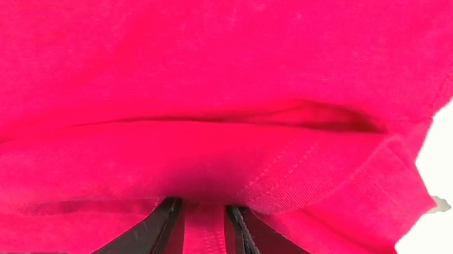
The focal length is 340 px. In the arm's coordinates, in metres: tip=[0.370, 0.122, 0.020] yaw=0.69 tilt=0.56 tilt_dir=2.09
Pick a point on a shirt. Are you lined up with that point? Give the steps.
Shirt: at (182, 162)
Going straight down, the gripper lands at: (202, 199)
Gap right in the picture ≈ -0.009 m
Gap up in the picture ≈ 0.018 m
Picture right, in the arm's axes = (cos(yaw), sin(yaw)) = (cos(0.69), sin(0.69)) = (0.771, 0.637)
Picture up, in the arm's axes = (-sin(yaw), cos(yaw)) = (-0.637, 0.771)
Move = gap right · picture right + gap up · picture up = -0.009 · (0.771, 0.637) + 0.018 · (-0.637, 0.771) = (-0.018, 0.008) m
Target = tip + move = (0.370, 0.122) + (-0.018, 0.008) = (0.352, 0.130) m
Length of the move = √((-0.018)² + 0.008²) = 0.01970 m
Lined up (within 0.02 m)? 0.01970 < 0.02, so yes
